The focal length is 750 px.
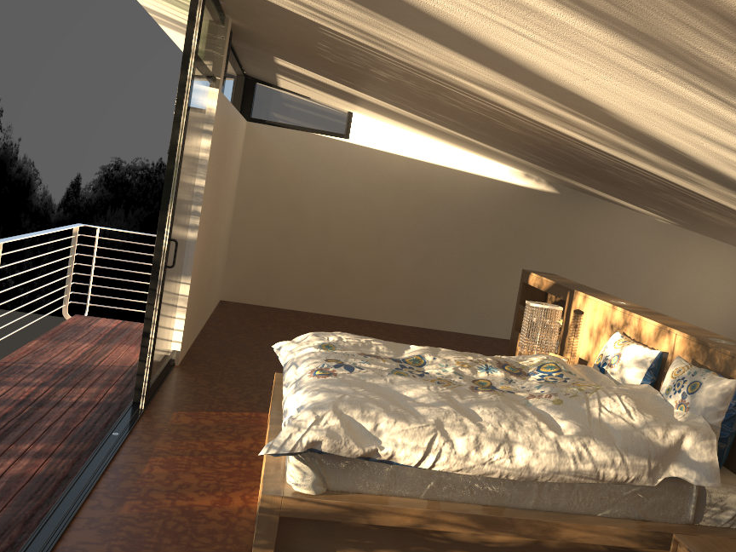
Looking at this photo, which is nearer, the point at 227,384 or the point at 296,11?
the point at 296,11

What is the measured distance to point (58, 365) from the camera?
16.6 feet

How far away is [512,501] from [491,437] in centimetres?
28

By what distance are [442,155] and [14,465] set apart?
5968 millimetres

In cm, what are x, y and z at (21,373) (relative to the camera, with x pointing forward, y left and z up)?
(476, 210, -59)

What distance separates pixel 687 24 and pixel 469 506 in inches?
78.4

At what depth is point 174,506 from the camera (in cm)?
329

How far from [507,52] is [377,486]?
214cm

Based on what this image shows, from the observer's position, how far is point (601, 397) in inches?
135

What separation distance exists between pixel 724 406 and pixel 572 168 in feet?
13.2

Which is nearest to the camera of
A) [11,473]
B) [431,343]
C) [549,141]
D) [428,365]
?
[11,473]

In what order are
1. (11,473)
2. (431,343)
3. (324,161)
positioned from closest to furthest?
(11,473) → (431,343) → (324,161)

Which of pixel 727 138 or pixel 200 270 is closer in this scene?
pixel 727 138

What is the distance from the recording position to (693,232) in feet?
29.0

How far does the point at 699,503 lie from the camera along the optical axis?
10.4 ft

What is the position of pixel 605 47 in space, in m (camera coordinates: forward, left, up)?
(3.04, -0.99, 0.95)

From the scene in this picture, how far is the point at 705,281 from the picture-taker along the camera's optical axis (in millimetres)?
8947

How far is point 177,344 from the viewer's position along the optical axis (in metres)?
5.48

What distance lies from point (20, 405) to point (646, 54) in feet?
11.8

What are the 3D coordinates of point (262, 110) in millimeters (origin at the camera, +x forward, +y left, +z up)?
(8303, 1150, 1820)

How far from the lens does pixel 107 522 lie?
10.1 ft

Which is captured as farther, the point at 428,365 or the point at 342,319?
the point at 342,319

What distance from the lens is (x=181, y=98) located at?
14.2ft
